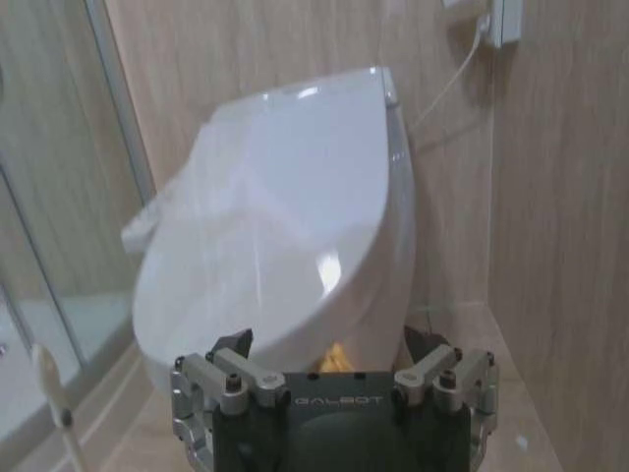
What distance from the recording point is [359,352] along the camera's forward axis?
1.172 ft

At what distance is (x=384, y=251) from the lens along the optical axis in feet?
1.307
